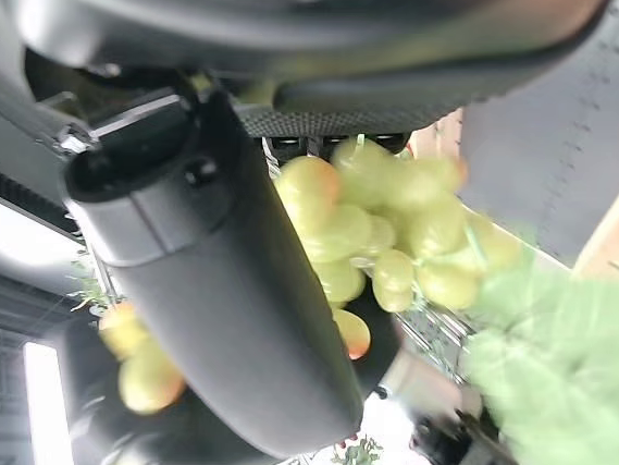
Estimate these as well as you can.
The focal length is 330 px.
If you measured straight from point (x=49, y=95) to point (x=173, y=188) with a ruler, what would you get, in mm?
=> About 24 millimeters apart.
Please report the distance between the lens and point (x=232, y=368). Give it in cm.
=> Roughly 6.7 centimeters.
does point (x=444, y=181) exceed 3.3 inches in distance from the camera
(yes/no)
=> yes
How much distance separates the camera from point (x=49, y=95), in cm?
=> The camera is 4.8 centimeters from point (x=49, y=95).
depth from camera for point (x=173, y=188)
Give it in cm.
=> Estimated at 4.9 centimeters.
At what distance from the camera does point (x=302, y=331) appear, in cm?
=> The camera is 7.3 centimeters from point (x=302, y=331).
